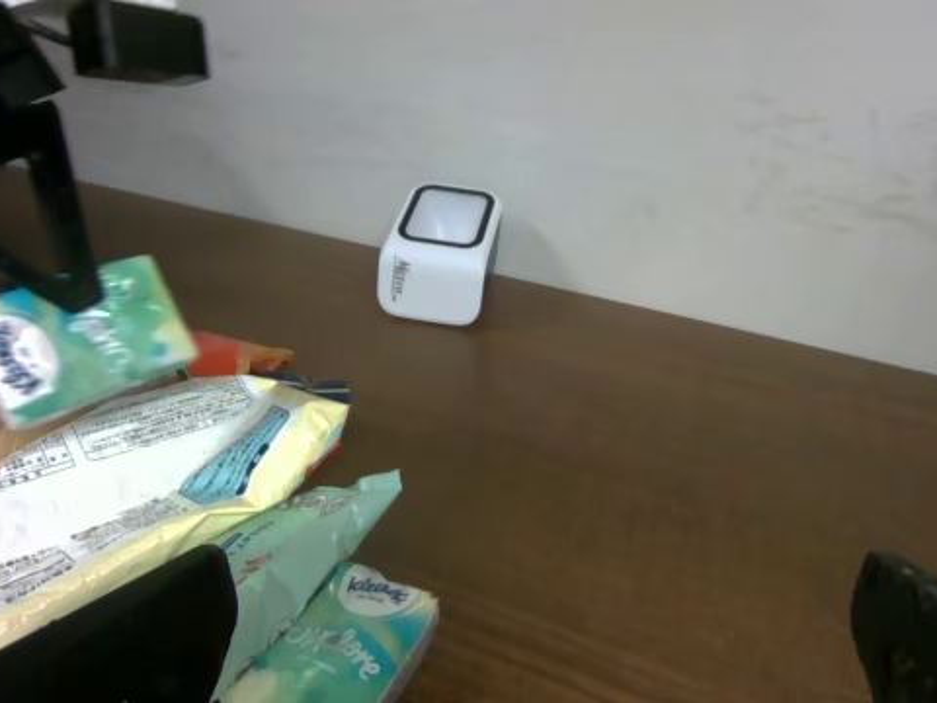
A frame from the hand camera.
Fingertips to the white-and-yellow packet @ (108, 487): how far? Approximately 282 mm.
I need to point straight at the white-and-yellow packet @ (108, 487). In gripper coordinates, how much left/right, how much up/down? 202 mm to the left / 108 mm down.
